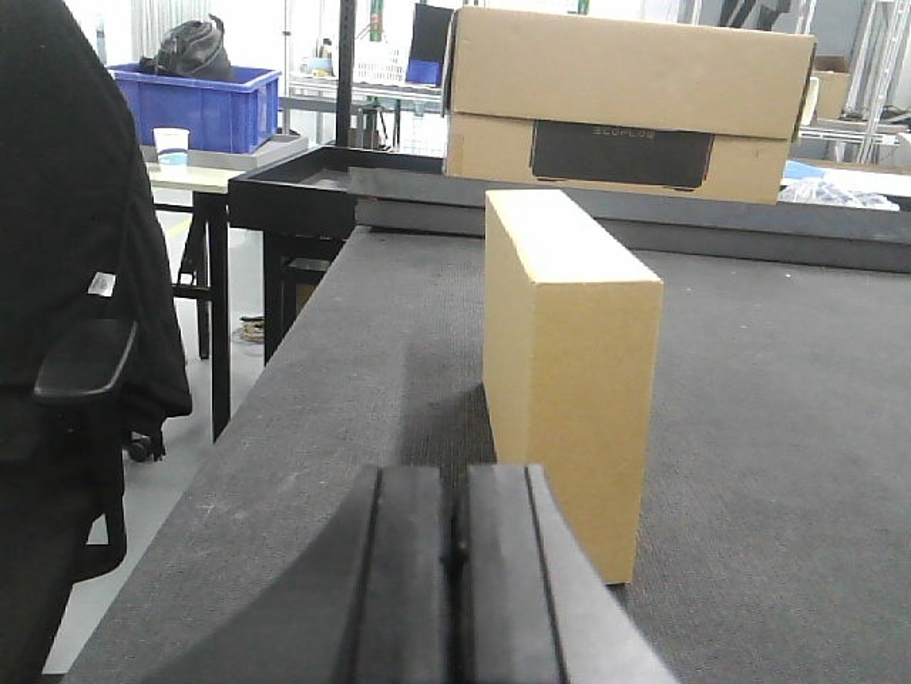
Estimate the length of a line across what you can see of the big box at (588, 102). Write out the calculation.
Real span ≈ 48.0 cm
Endpoints: (445, 90), (798, 120)
Span in the image = sqrt((798 - 445)^2 + (120 - 90)^2) = 354 px
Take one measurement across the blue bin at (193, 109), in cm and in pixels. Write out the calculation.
Real span ≈ 15.4 cm
Endpoints: (192, 148), (195, 79)
Span in the image = sqrt((195 - 192)^2 + (148 - 79)^2) = 69 px
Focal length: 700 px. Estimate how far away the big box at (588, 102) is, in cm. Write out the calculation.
Distance = focal length * real span / span in the image = 700 * 48.0 / 354 = 94.9 cm
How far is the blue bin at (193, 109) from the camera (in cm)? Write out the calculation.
Distance = focal length * real span / span in the image = 700 * 15.4 / 69 = 156.2 cm
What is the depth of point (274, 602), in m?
0.079
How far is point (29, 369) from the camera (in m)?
0.938
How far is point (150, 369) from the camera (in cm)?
104.6
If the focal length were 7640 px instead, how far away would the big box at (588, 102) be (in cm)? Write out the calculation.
Distance = focal length * real span / span in the image = 7640 * 48.0 / 354 = 1035.9 cm
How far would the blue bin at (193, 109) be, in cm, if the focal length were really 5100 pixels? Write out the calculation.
Distance = focal length * real span / span in the image = 5100 * 15.4 / 69 = 1138.3 cm
